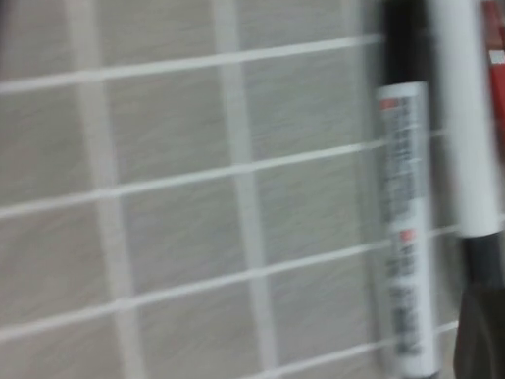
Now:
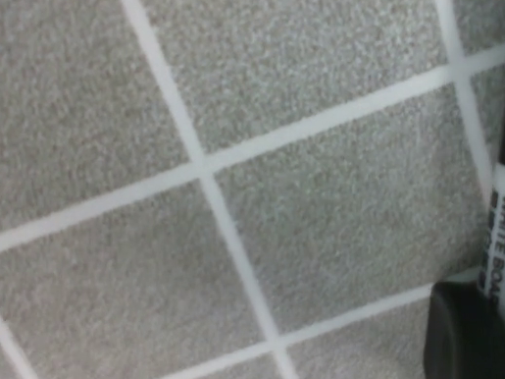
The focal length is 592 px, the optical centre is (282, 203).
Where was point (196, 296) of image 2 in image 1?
[201, 135]
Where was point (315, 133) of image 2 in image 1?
[277, 59]
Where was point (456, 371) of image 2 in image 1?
on the gripper
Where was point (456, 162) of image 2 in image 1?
[341, 89]
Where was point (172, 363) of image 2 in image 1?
[179, 174]
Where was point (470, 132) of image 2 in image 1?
[349, 75]
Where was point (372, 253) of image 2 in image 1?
[296, 130]
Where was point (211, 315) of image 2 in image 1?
[207, 148]
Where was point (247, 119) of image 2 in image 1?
[246, 44]
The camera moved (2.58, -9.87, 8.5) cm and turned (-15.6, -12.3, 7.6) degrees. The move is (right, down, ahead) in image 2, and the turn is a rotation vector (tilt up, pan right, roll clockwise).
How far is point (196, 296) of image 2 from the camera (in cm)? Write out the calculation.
Same point in image 1: (201, 135)
Lens distortion: small
With the camera's turn undone = (201, 135) rotated by (15.6, 12.3, -7.6) degrees = (308, -33)
Shift in y = -33 - 296 = -329 px
Pixels from centre = -33 - 203 = -236 px
Depth = (focal length * move down - pixels from centre * move ahead) / shift = (592 * (-9.87) - (-236) * 8.5) / (-329) = (-5843.04 - (-2006)) / (-329) = -3837.04 / (-329) = 11.7 cm
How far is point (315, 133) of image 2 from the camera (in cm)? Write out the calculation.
Same point in image 1: (277, 59)
Lens distortion: small
With the camera's turn undone = (277, 59) rotated by (15.6, 12.3, -7.6) degrees = (380, -141)
Shift in y = -141 - 133 = -274 px
Pixels from centre = -141 - 203 = -344 px
Depth = (focal length * move down - pixels from centre * move ahead) / shift = (592 * (-9.87) - (-344) * 8.5) / (-274) = (-5843.04 - (-2924)) / (-274) = -2919.04 / (-274) = 10.7 cm
